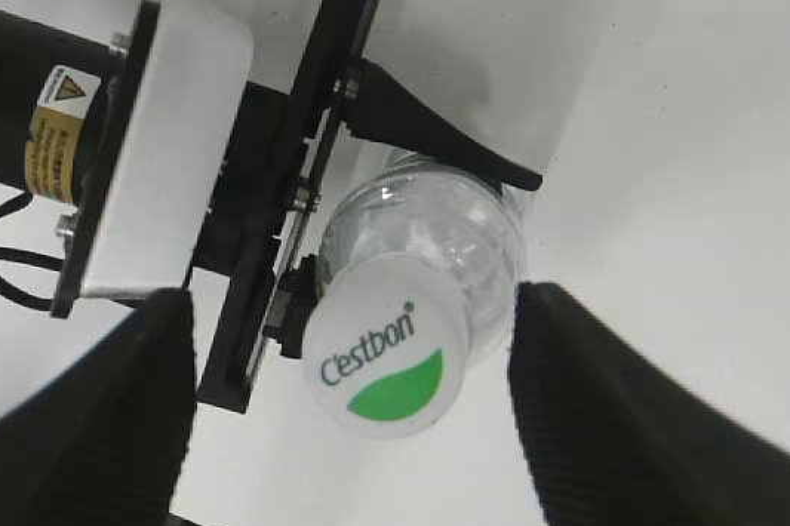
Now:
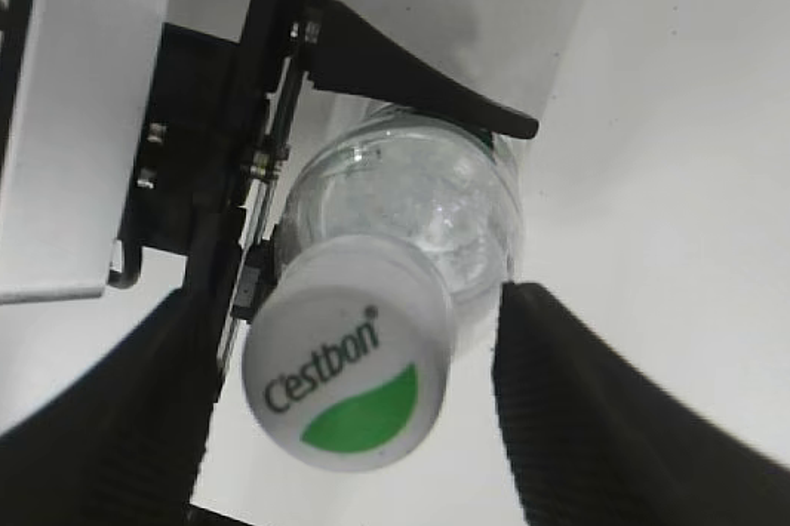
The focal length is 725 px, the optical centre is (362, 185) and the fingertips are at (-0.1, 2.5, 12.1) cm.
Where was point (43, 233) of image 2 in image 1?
[139, 240]
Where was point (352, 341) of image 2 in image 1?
[393, 329]
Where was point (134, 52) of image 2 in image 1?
[223, 98]
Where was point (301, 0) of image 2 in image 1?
[343, 61]
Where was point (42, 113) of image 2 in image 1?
[147, 142]
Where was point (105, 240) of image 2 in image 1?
[185, 251]
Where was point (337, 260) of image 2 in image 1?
[381, 266]
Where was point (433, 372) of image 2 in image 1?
[456, 356]
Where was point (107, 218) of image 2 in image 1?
[189, 233]
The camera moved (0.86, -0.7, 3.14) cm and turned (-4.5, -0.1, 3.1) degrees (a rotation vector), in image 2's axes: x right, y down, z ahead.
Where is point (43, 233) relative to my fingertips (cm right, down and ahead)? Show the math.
In image 1: (139, 240)
Lens distortion: small
Corrected for the turn = (139, 240) rotated by (4.5, 0.1, -3.1) degrees = (143, 195)
Shift in x = 143 - 43 = 100 px
Pixels from centre = 143 - 362 = -219 px
Depth = (focal length * move right - pixels from centre * move ahead) / shift = (725 * 0.86 - (-219) * 3.14) / 100 = (623.5 - (-687.66)) / 100 = 1311.16 / 100 = 13.1 cm
Right of the camera = (x - centre x) * depth / focal length = (43 - 362) * 13.1 / 725 = -5.8 cm
Down from the camera = (y - centre y) * depth / focal length = (233 - 185) * 13.1 / 725 = 0.9 cm
Offset = (right, down, depth) - fingertips = (-5.8, 0.9, 13.1) - (-0.1, 2.5, 12.1) = (-5.7, -1.6, 1.0) cm
Is that point where the fingertips would close? no
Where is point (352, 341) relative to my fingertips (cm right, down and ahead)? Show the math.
In image 1: (393, 329)
Lens distortion: small
Corrected for the turn = (393, 329) rotated by (4.5, 0.1, -3.1) degrees = (400, 269)
Shift in y = 269 - 341 = -72 px
Pixels from centre = 269 - 185 = 84 px
Depth = (focal length * move down - pixels from centre * move ahead) / shift = (725 * (-0.7) - 84 * 3.14) / (-72) = (-507.5 - 263.76) / (-72) = -771.26 / (-72) = 10.7 cm
Right of the camera = (x - centre x) * depth / focal length = (352 - 362) * 10.7 / 725 = -0.1 cm
Down from the camera = (y - centre y) * depth / focal length = (341 - 185) * 10.7 / 725 = 2.3 cm
Offset = (right, down, depth) - fingertips = (-0.1, 2.3, 10.7) - (-0.1, 2.5, 12.1) = (0.0, -0.2, -1.4) cm
Is that point where the fingertips would close? yes
